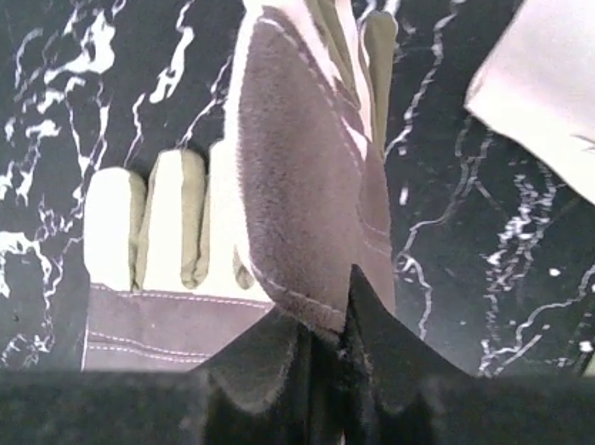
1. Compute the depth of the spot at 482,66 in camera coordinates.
32.7 cm
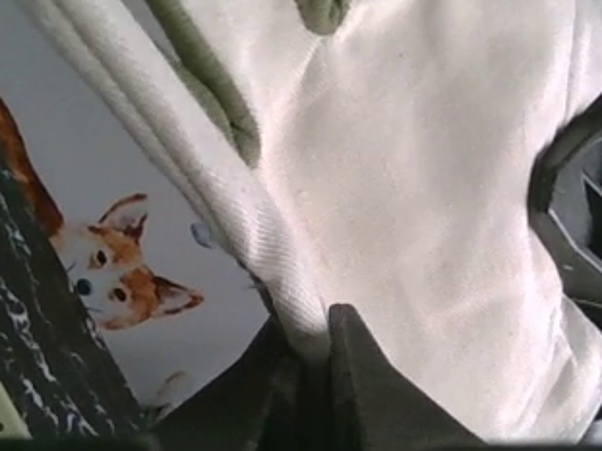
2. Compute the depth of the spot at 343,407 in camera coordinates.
9.3 cm
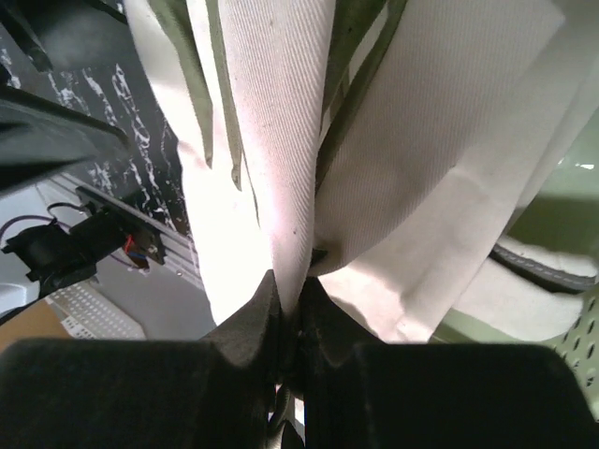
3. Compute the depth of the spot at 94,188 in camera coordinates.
56.8 cm
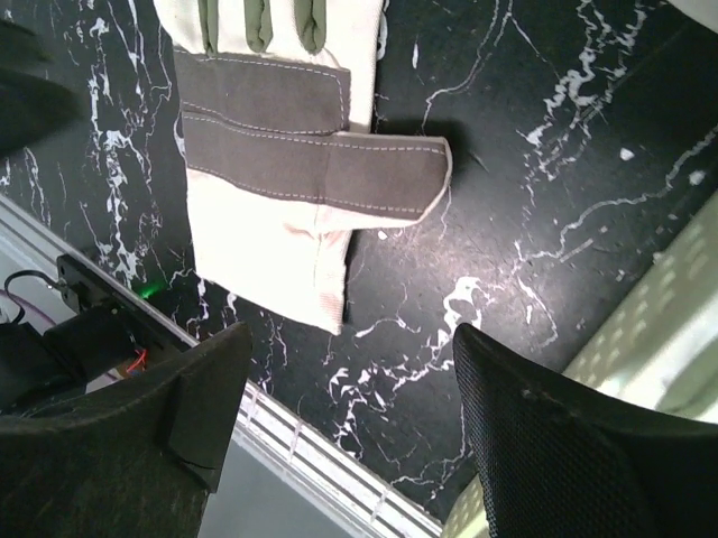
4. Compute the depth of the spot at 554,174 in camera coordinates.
19.7 cm
